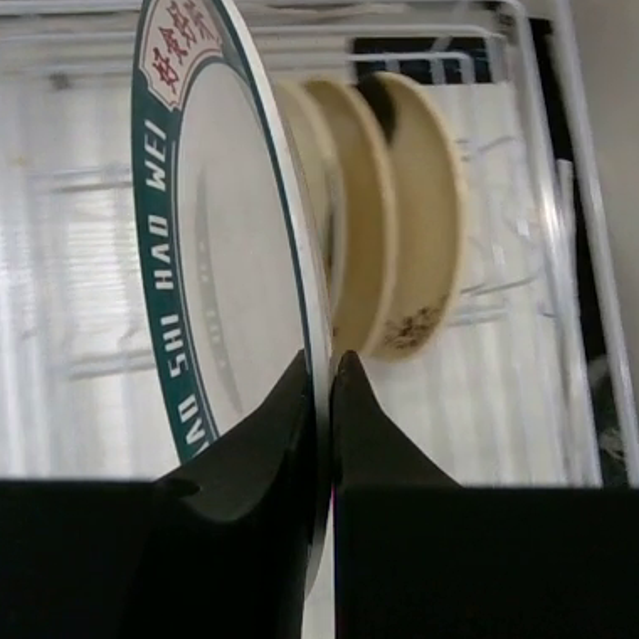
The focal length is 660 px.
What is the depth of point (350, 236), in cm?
29.7
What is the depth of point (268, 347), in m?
0.196
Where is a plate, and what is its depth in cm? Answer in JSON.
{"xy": [370, 227], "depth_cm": 29.2}
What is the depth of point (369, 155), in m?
0.289
